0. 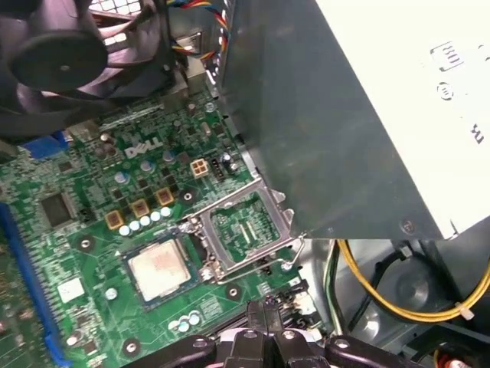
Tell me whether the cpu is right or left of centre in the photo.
left

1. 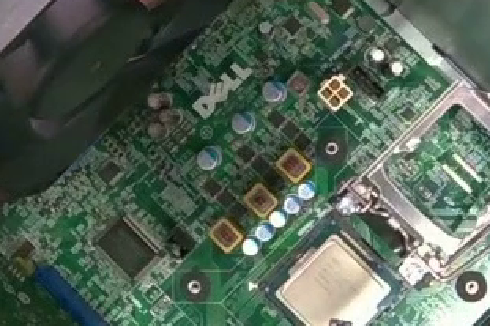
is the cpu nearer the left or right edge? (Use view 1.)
right

